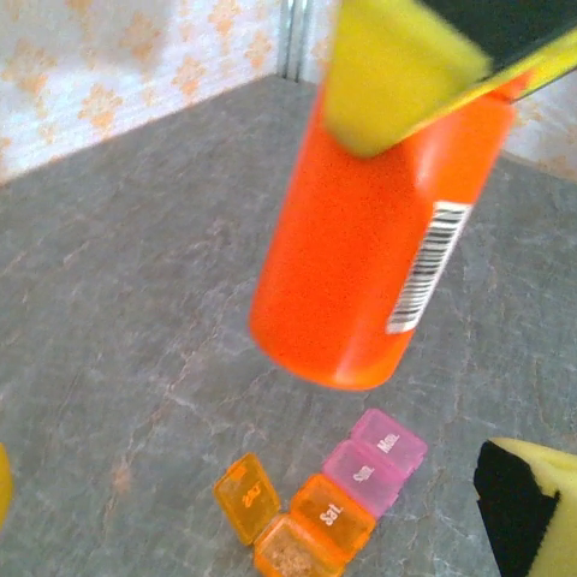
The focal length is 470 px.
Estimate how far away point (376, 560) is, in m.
0.249
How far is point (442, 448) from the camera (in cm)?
29.6
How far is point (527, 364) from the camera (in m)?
0.346
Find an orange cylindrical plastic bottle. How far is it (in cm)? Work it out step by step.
Pixel: (369, 227)
Edges: (294, 172), (454, 245)
Size in the image = √((454 − 294)² + (245 − 172)²) = 176 px
Physical size ≈ 4.9 cm
Distance = focal length × physical size / size in the image = 470 × 4.9 / 176 = 13.1 cm
